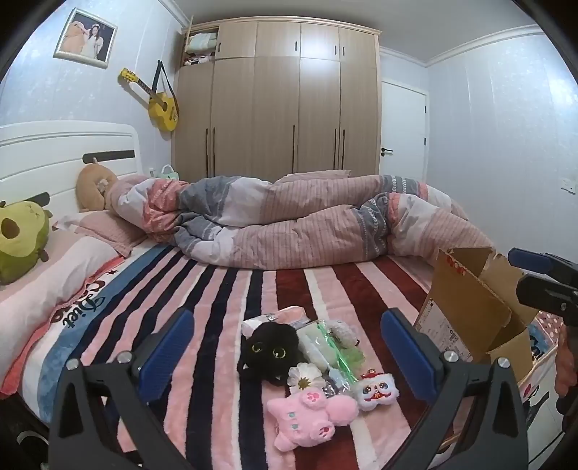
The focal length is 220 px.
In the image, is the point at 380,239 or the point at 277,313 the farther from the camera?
the point at 380,239

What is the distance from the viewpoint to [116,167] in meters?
0.994

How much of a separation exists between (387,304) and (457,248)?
0.210 meters

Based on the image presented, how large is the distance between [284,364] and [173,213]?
65.4 centimetres

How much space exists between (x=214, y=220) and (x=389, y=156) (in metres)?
2.669

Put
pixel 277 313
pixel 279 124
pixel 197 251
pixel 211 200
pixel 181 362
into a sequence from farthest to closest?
pixel 279 124
pixel 211 200
pixel 197 251
pixel 277 313
pixel 181 362

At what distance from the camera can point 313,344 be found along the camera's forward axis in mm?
310

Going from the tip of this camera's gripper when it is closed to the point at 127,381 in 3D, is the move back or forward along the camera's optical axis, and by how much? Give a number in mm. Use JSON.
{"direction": "back", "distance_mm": 82}

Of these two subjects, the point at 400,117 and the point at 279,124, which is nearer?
the point at 279,124

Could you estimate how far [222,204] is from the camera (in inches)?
27.85

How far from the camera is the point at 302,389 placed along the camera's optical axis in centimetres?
23.9

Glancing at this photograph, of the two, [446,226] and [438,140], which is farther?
[438,140]

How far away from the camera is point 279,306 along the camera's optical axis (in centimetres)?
44.2

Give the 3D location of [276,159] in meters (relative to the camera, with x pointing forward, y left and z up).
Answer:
(2.047, 0.111, 0.826)

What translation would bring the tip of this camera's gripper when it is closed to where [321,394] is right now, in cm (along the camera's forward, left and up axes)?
(8.5, -4.0, -14.2)

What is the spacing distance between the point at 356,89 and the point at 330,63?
0.386 m

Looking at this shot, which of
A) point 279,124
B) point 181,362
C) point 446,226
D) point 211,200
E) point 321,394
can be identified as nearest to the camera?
point 321,394

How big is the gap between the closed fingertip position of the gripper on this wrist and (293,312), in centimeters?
26.9

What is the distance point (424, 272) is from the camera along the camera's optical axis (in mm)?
567

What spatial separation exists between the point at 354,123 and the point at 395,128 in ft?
3.150

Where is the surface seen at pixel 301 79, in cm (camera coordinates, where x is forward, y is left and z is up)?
(173.3, -13.2, 161.5)

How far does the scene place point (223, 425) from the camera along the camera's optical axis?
205 mm

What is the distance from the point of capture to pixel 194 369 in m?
0.284

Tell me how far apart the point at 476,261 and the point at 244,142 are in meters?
2.107

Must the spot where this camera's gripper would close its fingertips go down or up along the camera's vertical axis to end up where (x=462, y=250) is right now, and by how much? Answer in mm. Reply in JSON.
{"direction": "up", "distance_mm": 26}

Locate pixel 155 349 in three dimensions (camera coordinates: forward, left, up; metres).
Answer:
(0.071, 0.054, -0.043)

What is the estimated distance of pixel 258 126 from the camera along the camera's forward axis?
6.259 feet
